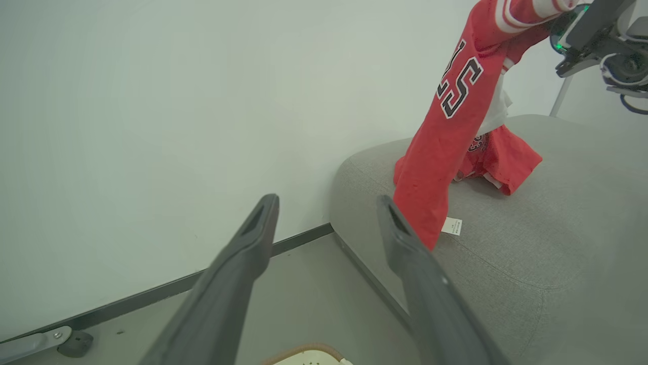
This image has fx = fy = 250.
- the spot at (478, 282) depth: 15.4 inches
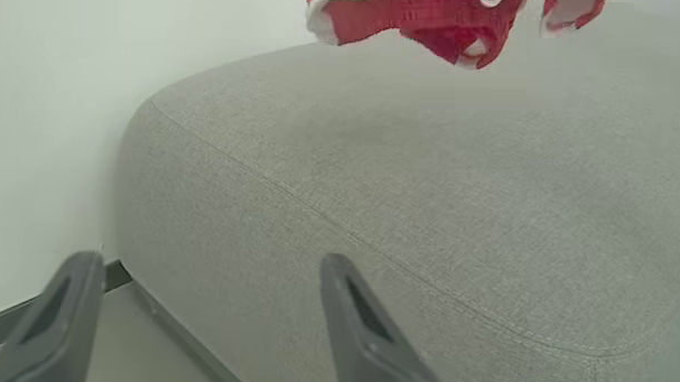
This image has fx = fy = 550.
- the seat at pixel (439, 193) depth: 18.9 inches
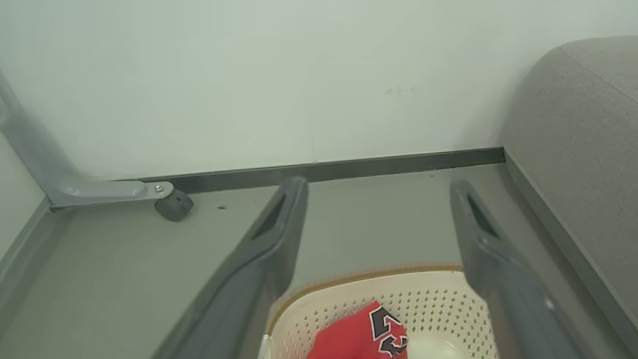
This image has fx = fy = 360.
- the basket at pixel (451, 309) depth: 19.4 inches
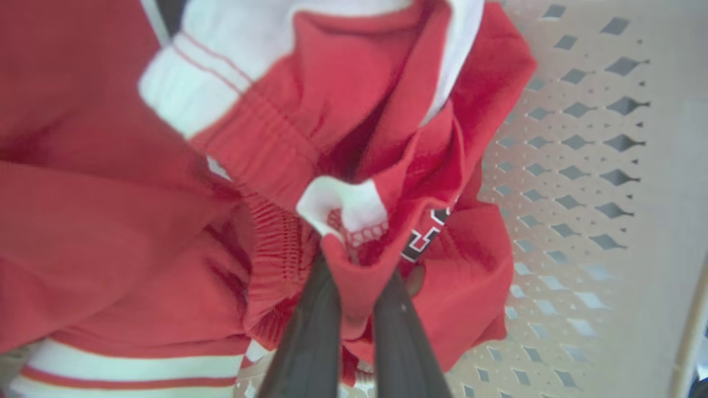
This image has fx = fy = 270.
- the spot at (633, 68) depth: 3.3 inches
